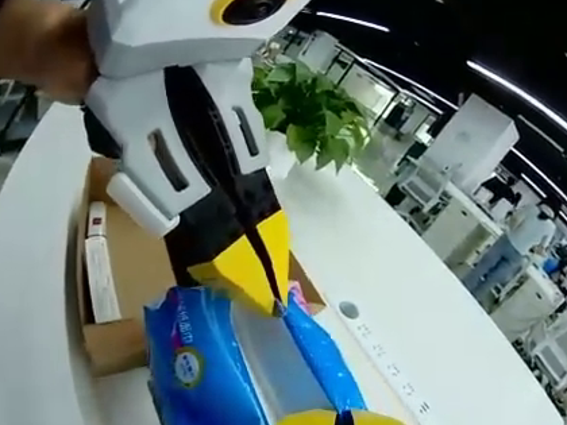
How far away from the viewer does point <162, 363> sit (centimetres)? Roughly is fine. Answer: About 10 cm from the camera.
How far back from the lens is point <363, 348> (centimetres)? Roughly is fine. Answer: Maybe 39 cm.
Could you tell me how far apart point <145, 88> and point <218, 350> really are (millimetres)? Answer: About 106 mm.
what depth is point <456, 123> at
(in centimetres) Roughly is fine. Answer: I'd estimate 462 cm.
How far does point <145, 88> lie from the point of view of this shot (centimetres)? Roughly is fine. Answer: The depth is 9 cm.
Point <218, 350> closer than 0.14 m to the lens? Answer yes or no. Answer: yes
